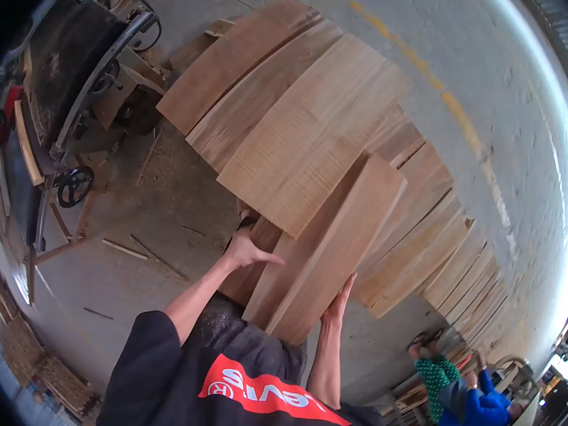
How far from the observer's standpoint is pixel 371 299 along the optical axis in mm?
699

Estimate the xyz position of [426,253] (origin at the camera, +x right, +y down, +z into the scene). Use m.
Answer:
(0.515, 0.144, 0.679)

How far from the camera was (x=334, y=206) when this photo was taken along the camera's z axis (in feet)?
1.752

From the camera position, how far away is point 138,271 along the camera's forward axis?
1303 millimetres

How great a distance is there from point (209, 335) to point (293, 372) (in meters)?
0.225

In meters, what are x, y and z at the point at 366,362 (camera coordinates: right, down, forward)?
(0.655, 1.231, 1.438)

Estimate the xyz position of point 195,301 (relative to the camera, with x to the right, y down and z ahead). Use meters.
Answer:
(-0.182, 0.174, 0.399)

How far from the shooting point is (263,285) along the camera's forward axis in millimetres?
531

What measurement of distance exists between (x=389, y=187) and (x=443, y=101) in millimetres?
1138

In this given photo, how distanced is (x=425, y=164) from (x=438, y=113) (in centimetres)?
85.0

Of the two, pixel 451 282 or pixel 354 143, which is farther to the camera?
pixel 451 282

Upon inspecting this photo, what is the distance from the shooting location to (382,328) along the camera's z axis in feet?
4.551

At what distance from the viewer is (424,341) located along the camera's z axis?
1397 millimetres

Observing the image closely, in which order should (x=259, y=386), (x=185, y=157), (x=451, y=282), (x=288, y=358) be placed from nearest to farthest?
1. (x=259, y=386)
2. (x=288, y=358)
3. (x=451, y=282)
4. (x=185, y=157)

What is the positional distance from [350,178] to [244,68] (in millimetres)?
399

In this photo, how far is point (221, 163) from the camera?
0.540 meters

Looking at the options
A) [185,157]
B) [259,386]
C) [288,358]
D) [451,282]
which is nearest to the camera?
[259,386]

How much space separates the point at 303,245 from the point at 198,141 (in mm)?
373

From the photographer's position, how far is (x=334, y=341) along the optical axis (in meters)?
0.471

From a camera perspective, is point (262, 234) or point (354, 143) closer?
point (354, 143)

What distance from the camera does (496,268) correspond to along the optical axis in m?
0.912

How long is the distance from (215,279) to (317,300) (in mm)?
247

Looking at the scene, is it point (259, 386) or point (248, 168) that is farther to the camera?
point (248, 168)
